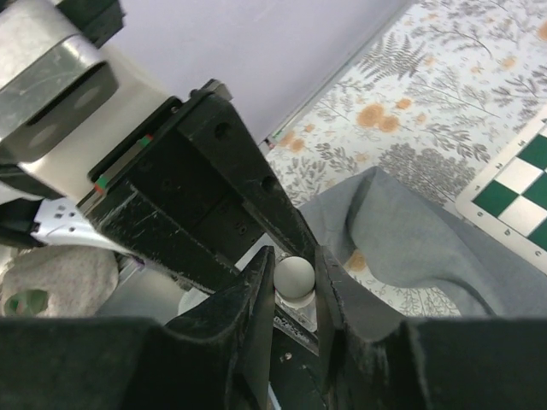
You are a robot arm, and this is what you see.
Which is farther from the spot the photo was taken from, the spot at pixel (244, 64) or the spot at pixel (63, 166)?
The spot at pixel (244, 64)
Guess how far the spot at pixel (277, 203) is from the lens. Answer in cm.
17.0 cm
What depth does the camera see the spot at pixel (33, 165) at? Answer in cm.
14.1 cm
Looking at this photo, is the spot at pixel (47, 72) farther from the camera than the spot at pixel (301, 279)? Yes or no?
No
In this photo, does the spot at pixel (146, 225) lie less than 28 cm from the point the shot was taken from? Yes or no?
Yes
